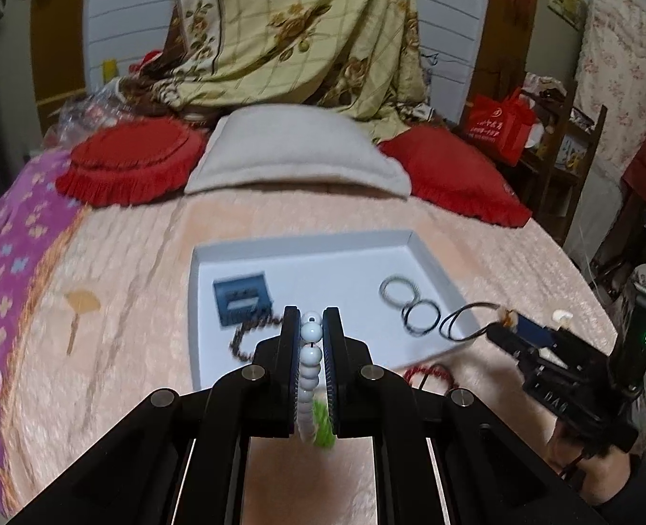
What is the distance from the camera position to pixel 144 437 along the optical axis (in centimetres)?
5.1

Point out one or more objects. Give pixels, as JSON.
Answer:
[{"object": "white bead necklace", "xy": [310, 355]}, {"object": "black tie", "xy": [419, 314]}]

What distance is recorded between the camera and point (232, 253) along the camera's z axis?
385 millimetres

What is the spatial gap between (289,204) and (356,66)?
70.6cm

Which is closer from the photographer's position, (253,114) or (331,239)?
(331,239)

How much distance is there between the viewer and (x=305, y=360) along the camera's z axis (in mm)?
107

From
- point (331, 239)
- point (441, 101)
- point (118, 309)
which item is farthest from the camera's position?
point (441, 101)

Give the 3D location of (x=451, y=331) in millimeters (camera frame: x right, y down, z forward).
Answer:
(171, 93, 359)

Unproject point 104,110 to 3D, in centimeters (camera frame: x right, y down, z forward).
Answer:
(-71.0, -48.8, 66.1)

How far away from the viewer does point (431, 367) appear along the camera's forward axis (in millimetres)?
315

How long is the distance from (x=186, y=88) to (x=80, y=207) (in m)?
0.542

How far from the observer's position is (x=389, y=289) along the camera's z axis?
15.61 inches

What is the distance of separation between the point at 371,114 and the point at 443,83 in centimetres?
46.7

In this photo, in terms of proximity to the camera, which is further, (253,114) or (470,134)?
(470,134)

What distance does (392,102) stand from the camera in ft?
3.434

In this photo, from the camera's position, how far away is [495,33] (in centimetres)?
89.8

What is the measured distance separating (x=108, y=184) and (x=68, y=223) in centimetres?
11.4

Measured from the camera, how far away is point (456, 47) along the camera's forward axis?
0.972 meters
